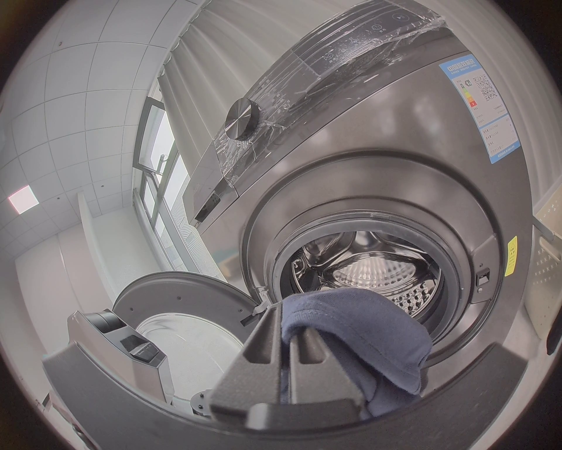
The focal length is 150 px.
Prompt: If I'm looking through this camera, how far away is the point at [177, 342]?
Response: Approximately 8.8 in.

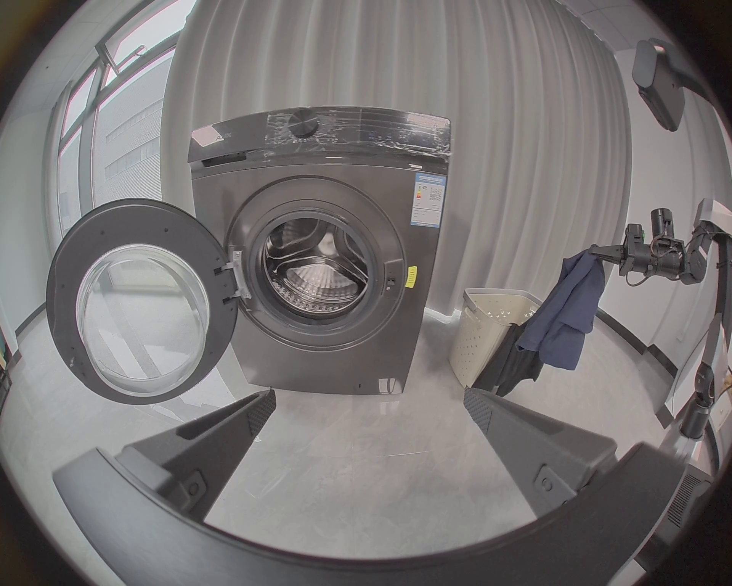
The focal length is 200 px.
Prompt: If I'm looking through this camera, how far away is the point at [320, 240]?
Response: Approximately 28.0 in.

